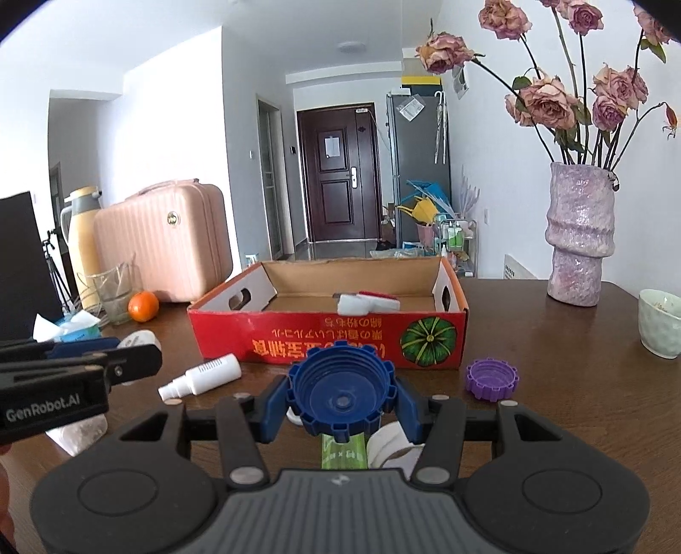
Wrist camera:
est. distance the point at <321, 227> to the point at <271, 199> (feet):
4.1
the point at <321, 227> observed depth (feet):
15.9
sensor-to-point at <478, 250> distance (feet):
6.2
